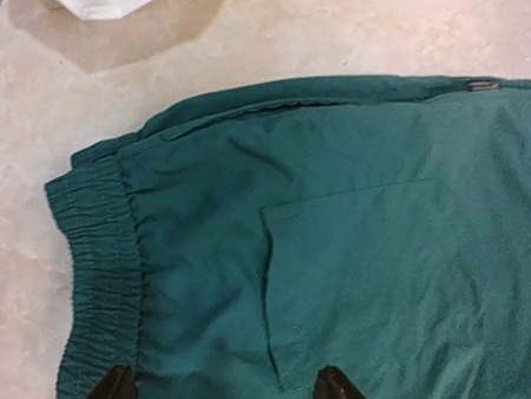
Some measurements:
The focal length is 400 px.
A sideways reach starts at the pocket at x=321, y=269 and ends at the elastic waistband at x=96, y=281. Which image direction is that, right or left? left
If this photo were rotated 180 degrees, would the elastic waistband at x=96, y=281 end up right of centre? yes
